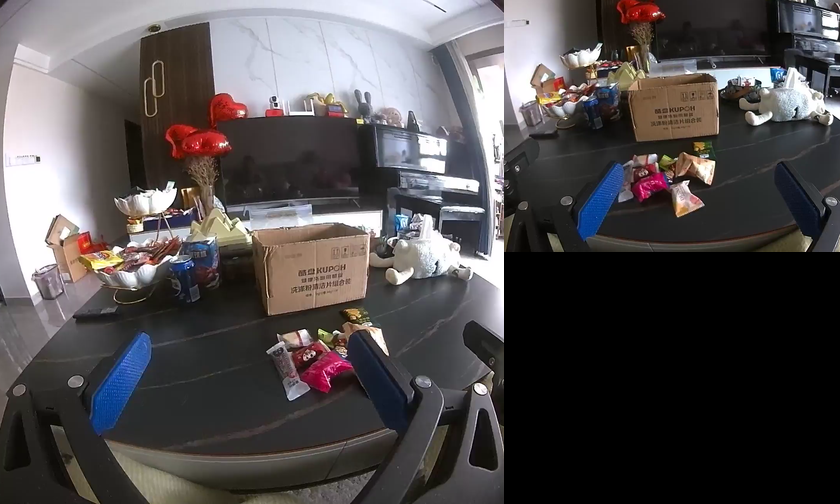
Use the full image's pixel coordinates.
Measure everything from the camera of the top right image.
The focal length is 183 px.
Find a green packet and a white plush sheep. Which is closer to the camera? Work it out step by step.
Green packet: at (704, 149), depth ≈ 43.0 cm
White plush sheep: at (785, 106), depth ≈ 53.4 cm
Comparison: 43.0 < 53.4
Answer: green packet
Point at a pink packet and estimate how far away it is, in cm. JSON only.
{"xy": [649, 184], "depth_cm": 30.0}
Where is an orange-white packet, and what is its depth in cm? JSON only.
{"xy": [686, 199], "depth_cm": 28.6}
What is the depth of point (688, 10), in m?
1.67
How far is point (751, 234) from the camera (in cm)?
22.4
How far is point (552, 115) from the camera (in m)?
0.51
